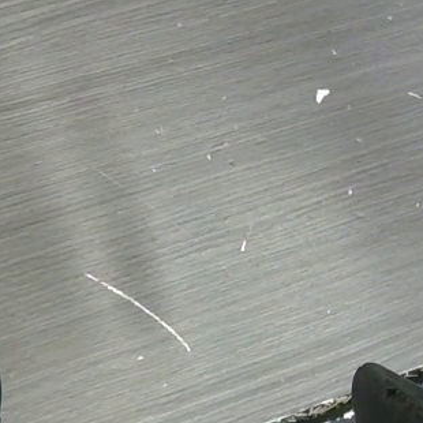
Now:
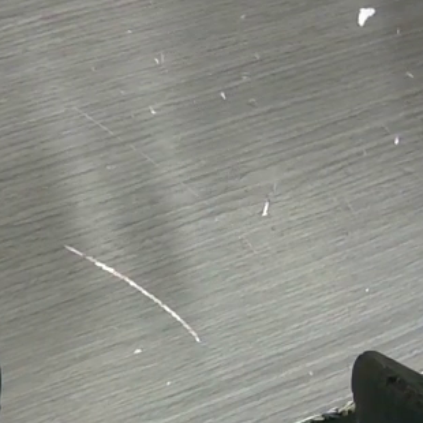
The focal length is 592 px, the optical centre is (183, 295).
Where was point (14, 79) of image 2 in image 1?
[48, 146]
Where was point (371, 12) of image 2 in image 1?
[326, 92]
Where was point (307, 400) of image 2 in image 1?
[280, 402]
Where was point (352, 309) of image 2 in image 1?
[316, 327]
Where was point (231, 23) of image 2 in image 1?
[215, 103]
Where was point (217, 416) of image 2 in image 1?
[205, 413]
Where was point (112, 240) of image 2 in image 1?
[121, 269]
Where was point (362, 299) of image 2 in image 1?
[324, 319]
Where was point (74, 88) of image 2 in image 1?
[93, 152]
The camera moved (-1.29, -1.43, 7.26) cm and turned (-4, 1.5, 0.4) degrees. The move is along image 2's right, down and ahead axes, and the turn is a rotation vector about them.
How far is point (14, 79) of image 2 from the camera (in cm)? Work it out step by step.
Same point in image 1: (48, 146)
Lens distortion: small
Without the rotation = (48, 146) rotated by (4, -1.5, -0.4) degrees = (27, 101)
Shift in y = 101 - 79 = 22 px
Pixels from centre = 101 - 295 = -194 px
Depth = (focal length × move down - pixels from centre × move ahead) / shift = (592 × (-1.43) - (-194) × 7.26) / 22 = (-846.56 - (-1408.44)) / 22 = 561.88 / 22 = 25.5 cm
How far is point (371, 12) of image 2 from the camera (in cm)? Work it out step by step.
Same point in image 1: (326, 92)
Lens distortion: small
Without the rotation = (326, 92) rotated by (4, -1.5, -0.4) degrees = (312, 45)
Shift in x = 312 - 371 = -59 px
Pixels from centre = 312 - 183 = 129 px
Depth = (focal length × move right - pixels from centre × move ahead) / shift = (592 × (-1.29) - 129 × 7.26) / (-59) = (-763.68 - 936.54) / (-59) = -1700.22 / (-59) = 28.8 cm
